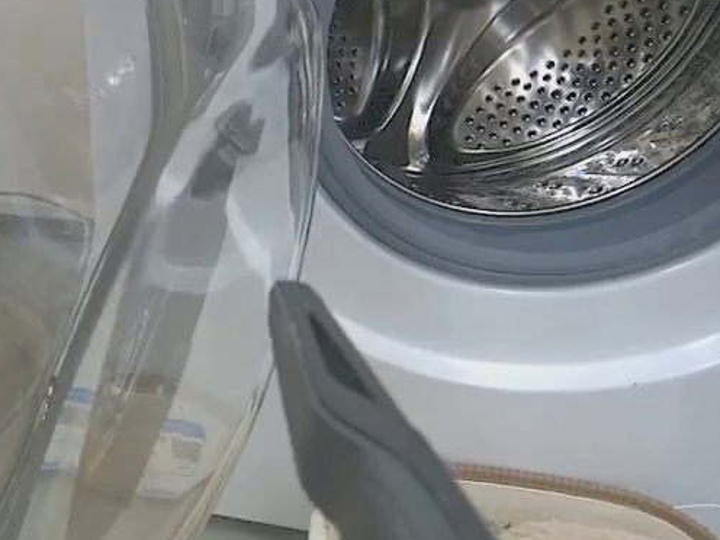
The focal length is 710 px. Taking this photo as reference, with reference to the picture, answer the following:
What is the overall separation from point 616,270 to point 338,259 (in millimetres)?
184

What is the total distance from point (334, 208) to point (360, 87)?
1.238ft

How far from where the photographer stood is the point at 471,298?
0.564m

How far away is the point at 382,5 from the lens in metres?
0.816

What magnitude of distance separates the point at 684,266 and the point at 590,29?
14.90 inches

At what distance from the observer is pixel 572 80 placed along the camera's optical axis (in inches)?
33.65

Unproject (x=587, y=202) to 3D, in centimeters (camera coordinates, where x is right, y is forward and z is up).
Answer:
(15.6, 57.3, 4.8)

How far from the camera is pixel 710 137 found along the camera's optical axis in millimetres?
554

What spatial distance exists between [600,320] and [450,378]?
110 mm

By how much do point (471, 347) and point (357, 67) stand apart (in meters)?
0.405

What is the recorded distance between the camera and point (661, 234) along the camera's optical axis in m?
0.539

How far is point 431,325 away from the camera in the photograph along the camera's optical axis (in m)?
0.576

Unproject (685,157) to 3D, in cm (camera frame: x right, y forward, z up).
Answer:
(21.5, 56.0, 7.7)

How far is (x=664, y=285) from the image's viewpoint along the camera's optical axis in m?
0.557

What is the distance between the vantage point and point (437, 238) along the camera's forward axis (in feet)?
1.785

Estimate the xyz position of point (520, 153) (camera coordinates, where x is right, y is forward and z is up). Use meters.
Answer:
(0.176, 0.897, 0.133)

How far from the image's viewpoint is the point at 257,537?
70.4cm
